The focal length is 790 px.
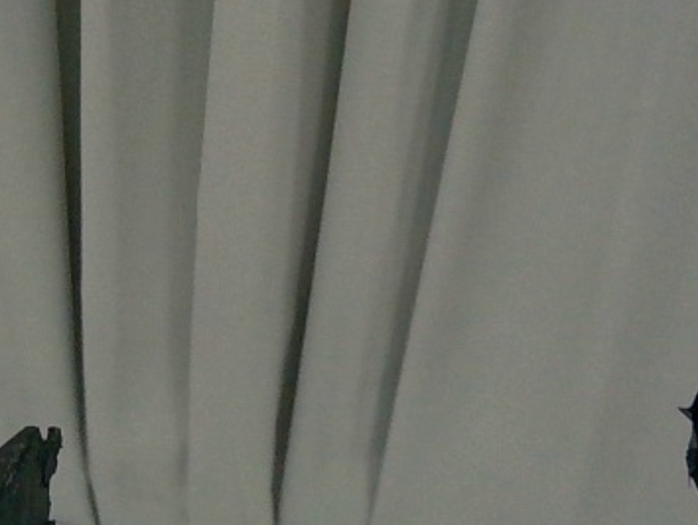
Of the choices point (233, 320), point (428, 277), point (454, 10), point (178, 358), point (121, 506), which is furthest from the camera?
point (121, 506)

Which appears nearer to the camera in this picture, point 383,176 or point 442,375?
point 383,176

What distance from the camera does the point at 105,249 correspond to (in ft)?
1.78

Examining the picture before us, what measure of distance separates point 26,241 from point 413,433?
0.31 meters

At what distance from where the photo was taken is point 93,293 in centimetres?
55.7

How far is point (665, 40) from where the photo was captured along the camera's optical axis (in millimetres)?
444

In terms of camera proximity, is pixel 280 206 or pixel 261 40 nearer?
pixel 261 40

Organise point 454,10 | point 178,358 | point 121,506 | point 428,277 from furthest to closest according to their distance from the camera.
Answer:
point 121,506
point 178,358
point 428,277
point 454,10

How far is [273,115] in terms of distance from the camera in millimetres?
484

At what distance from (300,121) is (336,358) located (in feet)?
0.53

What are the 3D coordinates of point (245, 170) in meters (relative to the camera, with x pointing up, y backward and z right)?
(0.059, -0.501, -0.067)

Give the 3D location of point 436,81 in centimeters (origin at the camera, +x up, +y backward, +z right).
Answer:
(10.8, -47.7, 5.2)

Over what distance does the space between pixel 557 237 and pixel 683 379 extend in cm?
11.9

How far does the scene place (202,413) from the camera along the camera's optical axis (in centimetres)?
57.4

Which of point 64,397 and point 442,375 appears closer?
point 442,375

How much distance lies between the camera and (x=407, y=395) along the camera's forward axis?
1.757 feet

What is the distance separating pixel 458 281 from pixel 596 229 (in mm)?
88

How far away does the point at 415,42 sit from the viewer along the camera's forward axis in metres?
0.46

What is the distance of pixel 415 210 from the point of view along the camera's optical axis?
50.3 centimetres

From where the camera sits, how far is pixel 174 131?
52.2cm

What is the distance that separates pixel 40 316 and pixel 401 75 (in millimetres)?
327

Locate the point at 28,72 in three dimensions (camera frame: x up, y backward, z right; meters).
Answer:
(0.130, -0.516, -0.219)

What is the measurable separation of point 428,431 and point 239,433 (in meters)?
0.14
